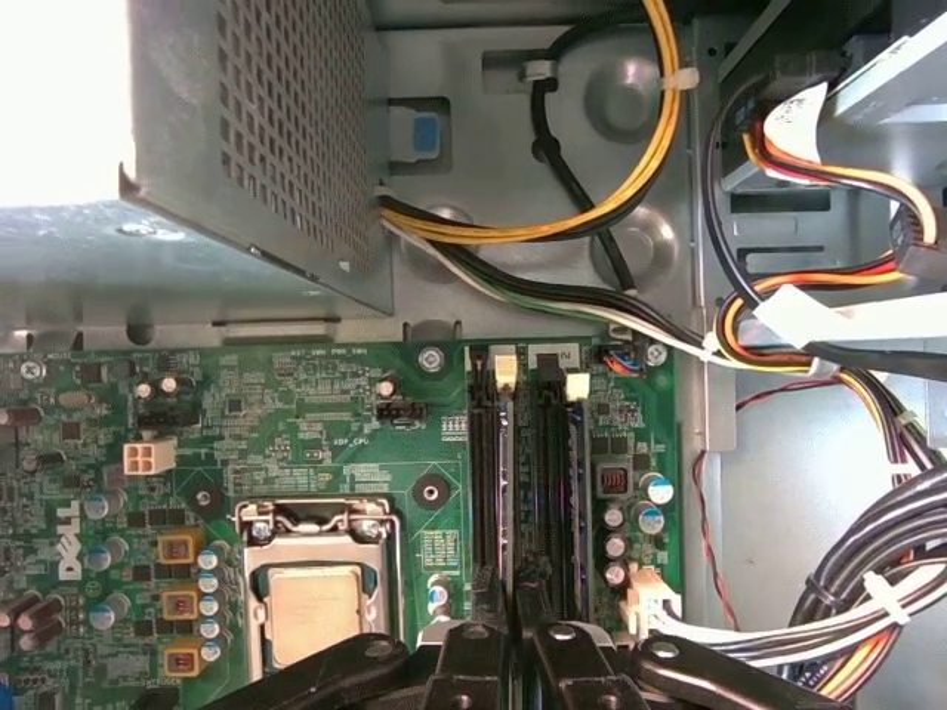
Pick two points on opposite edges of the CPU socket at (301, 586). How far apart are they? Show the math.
Actual size ≈ 5.0 cm
Edges: (245, 592), (401, 577)
Size in the image = √((401 − 245)² + (592 − 577)²) = 157 px
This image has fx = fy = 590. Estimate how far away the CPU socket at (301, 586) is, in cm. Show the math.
Depth = focal length × actual size / size in the image = 590 × 5.0 / 157 = 18.8 cm
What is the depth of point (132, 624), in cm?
19.3
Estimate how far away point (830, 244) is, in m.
0.194
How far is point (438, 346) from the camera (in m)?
0.191
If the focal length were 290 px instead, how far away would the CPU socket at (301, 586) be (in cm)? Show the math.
Depth = focal length × actual size / size in the image = 290 × 5.0 / 157 = 9.2 cm
